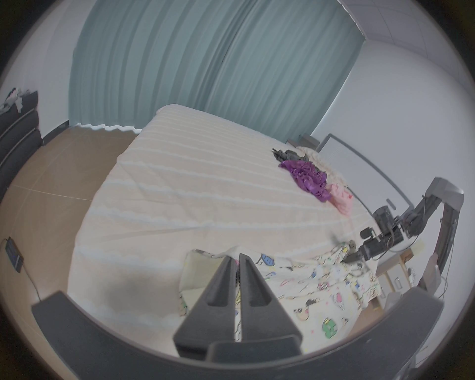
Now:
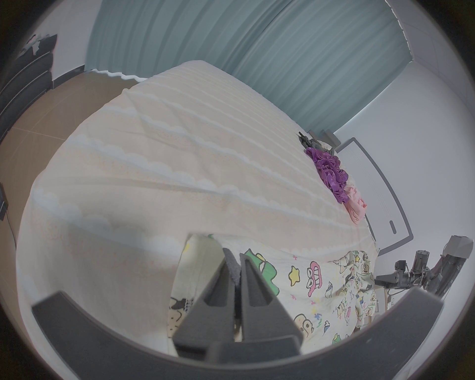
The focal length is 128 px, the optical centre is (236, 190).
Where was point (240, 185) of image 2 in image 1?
[216, 218]
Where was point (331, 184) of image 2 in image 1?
[310, 188]
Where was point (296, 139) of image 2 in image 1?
[270, 157]
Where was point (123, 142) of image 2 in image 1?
[132, 207]
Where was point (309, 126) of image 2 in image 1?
[286, 136]
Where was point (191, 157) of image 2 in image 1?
[178, 207]
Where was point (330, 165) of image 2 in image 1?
[305, 172]
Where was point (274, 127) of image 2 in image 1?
[246, 154]
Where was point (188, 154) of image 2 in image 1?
[176, 205]
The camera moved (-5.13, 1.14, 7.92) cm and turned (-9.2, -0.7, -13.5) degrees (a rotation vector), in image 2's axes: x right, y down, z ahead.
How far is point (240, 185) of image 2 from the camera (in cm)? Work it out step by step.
Same point in image 1: (216, 218)
Lens distortion: small
With the camera's turn undone = (216, 218) rotated by (9.2, 0.7, 13.5) degrees = (214, 192)
Disparity in x = 214 - 240 = -26 px
Pixels from centre = 214 - 236 = -22 px
Depth = (focal length * move right - pixels from centre * move ahead) / disparity = (128 * (-5.13) - (-22) * 7.92) / (-26) = (-656.64 - (-174.24)) / (-26) = -482.4 / (-26) = 18.6 cm
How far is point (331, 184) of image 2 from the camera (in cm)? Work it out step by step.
Same point in image 1: (310, 188)
Lens distortion: too large to triangulate
Depth: about 48.7 cm
